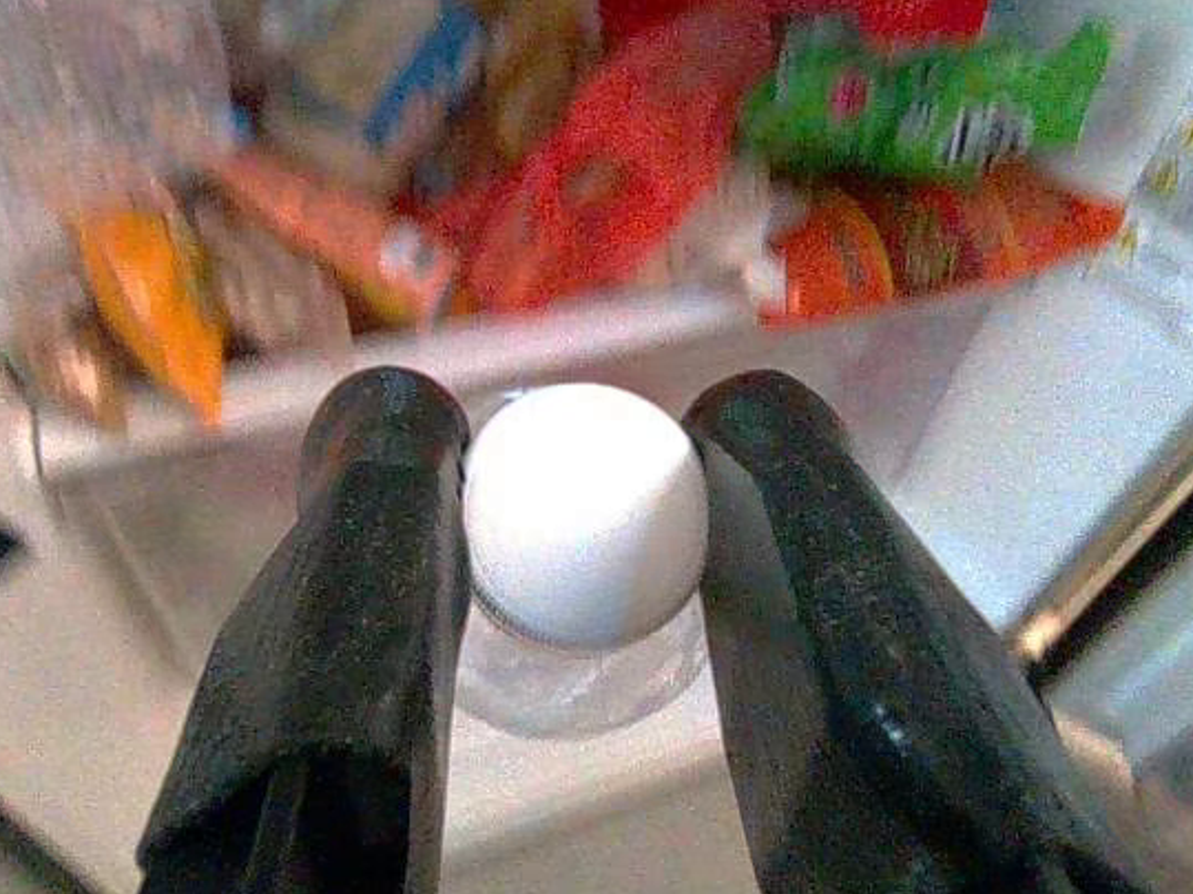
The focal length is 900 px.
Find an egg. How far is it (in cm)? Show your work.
Location: (585, 485)
Opposite edges: (584, 383), (584, 647)
Apparent span = 647 - 383 = 264 px
Real span ≈ 2.6 cm
Depth = focal length * real span / apparent span = 900 * 2.6 / 264 = 8.9 cm
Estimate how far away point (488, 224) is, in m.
0.435
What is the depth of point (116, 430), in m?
0.376
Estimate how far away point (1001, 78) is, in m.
0.399
